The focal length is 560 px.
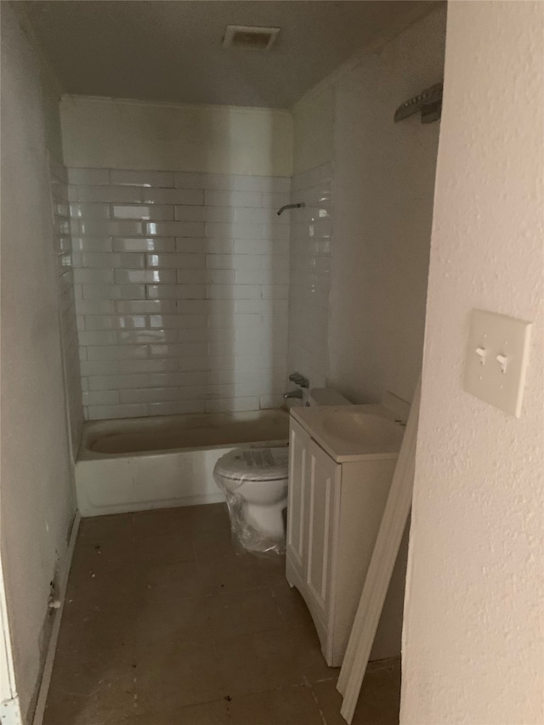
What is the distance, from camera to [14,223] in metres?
1.65

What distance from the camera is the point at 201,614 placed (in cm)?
210

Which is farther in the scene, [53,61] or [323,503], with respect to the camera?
[53,61]

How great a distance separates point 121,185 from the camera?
3.21m

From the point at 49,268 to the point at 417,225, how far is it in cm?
147

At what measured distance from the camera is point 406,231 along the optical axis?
203 centimetres

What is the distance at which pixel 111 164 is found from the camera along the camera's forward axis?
3.17m

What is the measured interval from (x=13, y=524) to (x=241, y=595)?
3.46ft

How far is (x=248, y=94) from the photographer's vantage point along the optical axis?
9.70 ft

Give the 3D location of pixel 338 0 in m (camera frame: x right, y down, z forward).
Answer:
(0.22, -1.18, 1.81)

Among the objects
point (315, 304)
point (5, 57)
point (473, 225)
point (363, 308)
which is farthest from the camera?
point (315, 304)

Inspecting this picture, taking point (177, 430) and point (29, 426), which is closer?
point (29, 426)

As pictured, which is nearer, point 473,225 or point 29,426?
point 473,225

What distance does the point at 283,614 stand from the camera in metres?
2.10

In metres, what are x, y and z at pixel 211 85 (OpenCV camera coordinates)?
(-0.30, -1.39, 2.79)

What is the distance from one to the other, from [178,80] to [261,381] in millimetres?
1819

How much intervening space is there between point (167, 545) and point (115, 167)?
2.09 meters

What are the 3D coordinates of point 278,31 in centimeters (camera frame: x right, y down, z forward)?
(2, -124, 209)

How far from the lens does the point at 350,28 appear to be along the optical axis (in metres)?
2.04

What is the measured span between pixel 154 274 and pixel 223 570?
181 centimetres

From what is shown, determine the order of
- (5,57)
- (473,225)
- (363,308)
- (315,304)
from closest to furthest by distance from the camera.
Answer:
1. (473,225)
2. (5,57)
3. (363,308)
4. (315,304)

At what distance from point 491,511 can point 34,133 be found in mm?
2109

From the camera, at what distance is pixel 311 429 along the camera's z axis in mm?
1914
